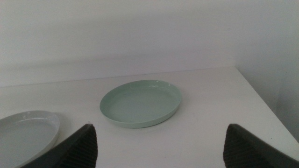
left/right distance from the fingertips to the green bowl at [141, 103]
Left by 1.0in

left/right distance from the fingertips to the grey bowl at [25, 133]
Left by 10.2in

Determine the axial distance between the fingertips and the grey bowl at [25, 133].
Roughly 10.6in

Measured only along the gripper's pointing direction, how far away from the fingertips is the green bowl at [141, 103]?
Roughly 13.6in

